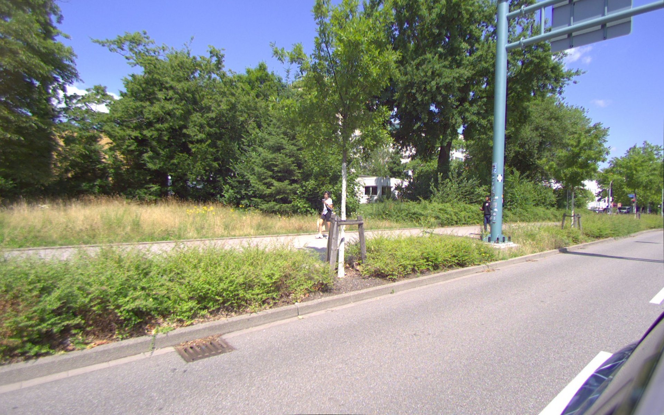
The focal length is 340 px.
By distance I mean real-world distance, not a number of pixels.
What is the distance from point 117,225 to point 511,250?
37.7 feet

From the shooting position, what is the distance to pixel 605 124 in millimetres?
33318

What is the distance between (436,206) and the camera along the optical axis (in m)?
19.3

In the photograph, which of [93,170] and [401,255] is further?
[93,170]

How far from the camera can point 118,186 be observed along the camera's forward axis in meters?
23.0

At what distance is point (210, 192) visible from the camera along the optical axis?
74.5ft

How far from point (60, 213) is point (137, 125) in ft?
38.9

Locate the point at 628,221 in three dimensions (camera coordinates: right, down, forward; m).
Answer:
(15.82, 0.90, 18.07)

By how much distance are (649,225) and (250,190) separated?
25999 millimetres

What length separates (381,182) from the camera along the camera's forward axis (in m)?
38.4

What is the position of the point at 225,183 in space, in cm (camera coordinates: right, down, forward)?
(-633, -117, 2125)

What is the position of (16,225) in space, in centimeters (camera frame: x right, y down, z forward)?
(-797, 54, 880)

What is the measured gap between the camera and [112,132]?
16.8 m

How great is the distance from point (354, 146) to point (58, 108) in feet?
64.6

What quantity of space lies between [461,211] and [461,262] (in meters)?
12.7

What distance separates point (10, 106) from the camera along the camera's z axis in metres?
11.6

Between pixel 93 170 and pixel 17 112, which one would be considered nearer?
pixel 17 112

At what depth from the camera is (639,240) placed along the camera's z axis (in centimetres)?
1551

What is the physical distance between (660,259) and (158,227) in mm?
15344

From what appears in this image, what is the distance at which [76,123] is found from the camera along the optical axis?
684 inches

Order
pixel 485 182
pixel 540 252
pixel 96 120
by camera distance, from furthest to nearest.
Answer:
pixel 485 182
pixel 96 120
pixel 540 252

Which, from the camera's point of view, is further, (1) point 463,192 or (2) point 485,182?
(2) point 485,182

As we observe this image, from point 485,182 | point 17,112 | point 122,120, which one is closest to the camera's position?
point 17,112
